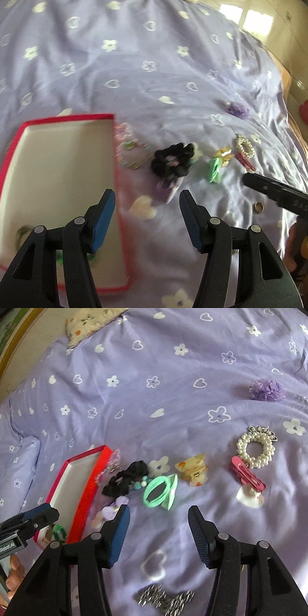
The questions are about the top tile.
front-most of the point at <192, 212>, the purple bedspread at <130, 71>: the point at <192, 212>
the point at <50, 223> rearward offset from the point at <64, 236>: 3.7 in
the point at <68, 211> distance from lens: 6.7 in
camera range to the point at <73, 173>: 8.1 in
